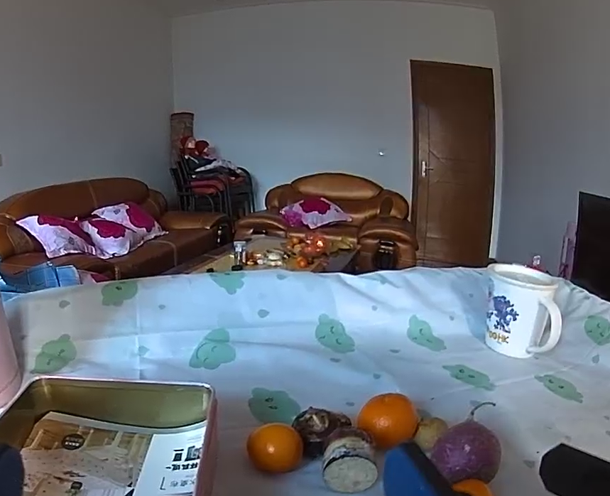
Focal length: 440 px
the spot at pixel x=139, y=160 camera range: 4.06 metres.
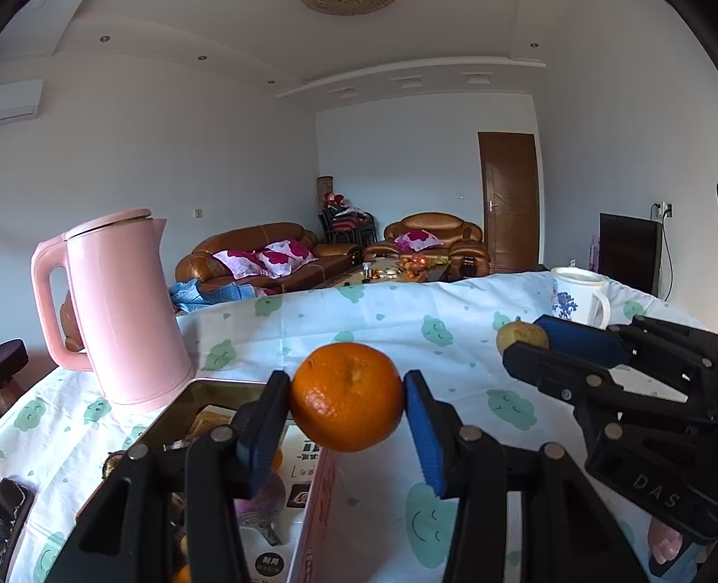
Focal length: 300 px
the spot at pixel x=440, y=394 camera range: 0.29 metres.
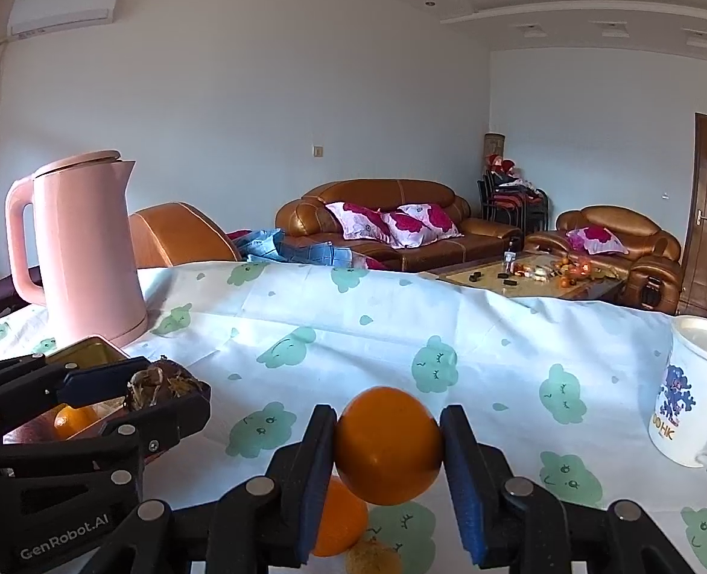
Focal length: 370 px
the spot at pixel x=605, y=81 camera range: 2.95 metres.
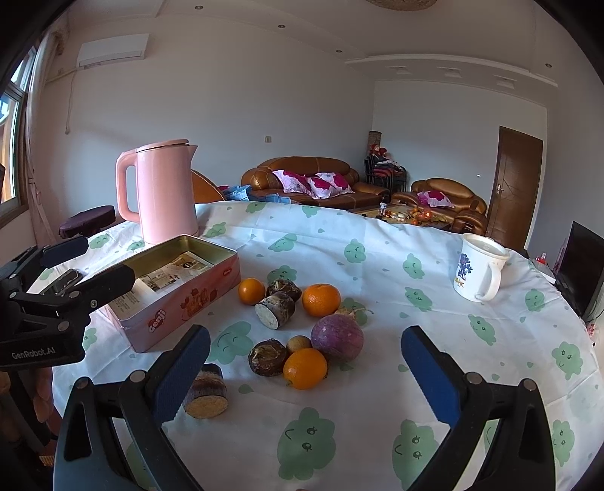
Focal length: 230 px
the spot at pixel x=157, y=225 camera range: 0.41 metres.
